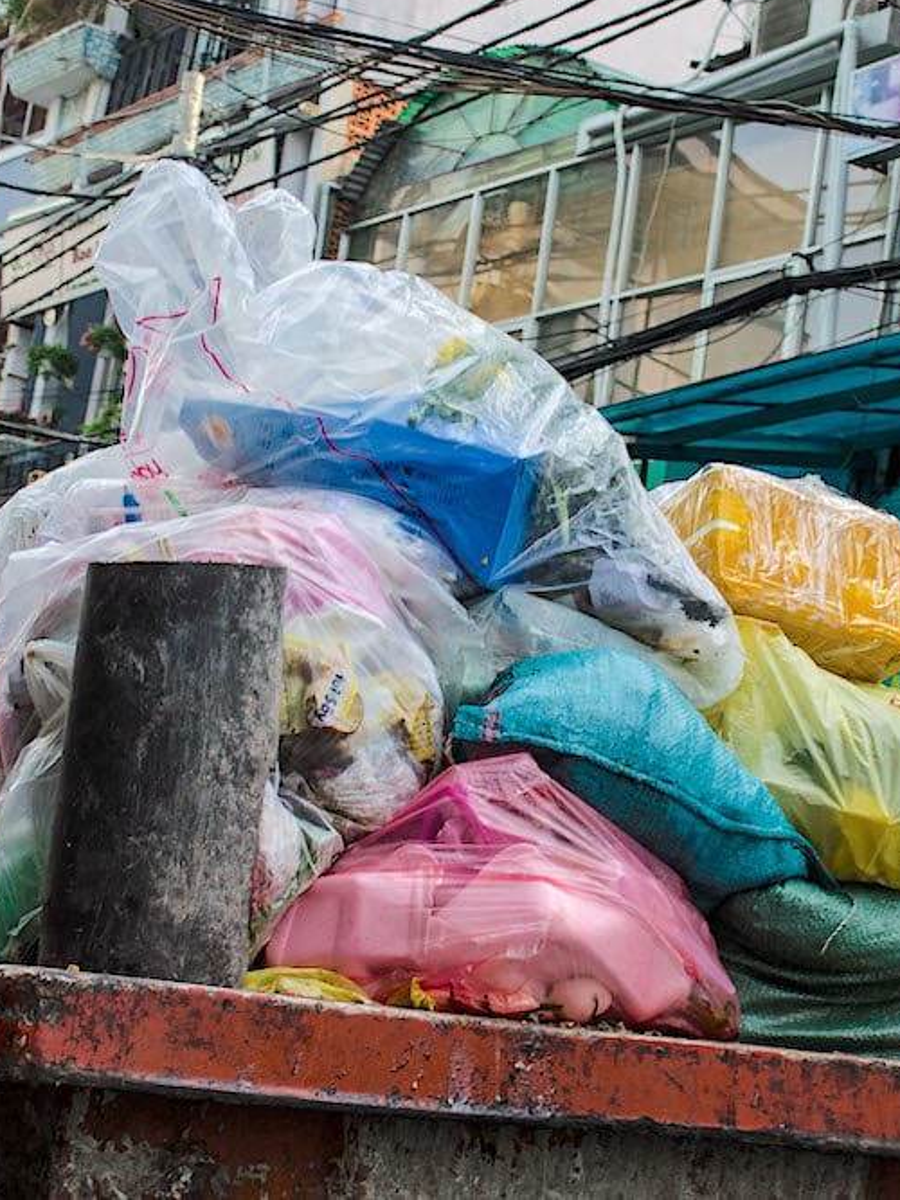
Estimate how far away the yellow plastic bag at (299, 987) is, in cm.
188.1
